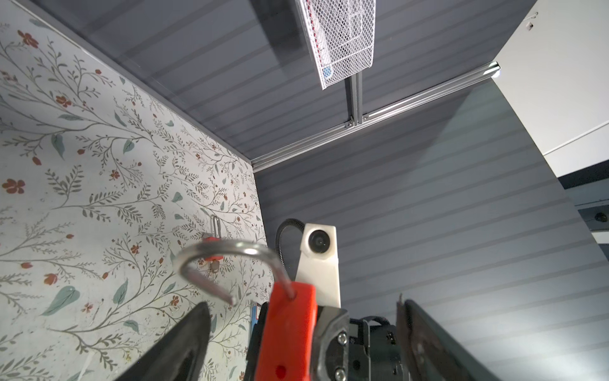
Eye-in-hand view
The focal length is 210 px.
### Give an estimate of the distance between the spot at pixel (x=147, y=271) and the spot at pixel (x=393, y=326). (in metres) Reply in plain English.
I'd say 0.366 metres.

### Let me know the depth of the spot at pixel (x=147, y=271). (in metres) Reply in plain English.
Around 0.338 metres.

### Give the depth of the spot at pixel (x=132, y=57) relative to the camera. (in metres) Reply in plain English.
Approximately 0.423 metres.

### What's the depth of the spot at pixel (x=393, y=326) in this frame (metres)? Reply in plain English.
It's about 0.253 metres away.

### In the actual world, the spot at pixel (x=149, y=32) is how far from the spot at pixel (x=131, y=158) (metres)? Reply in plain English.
Looks like 0.221 metres.

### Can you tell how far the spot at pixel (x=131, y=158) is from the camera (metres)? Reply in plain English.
Approximately 0.369 metres.

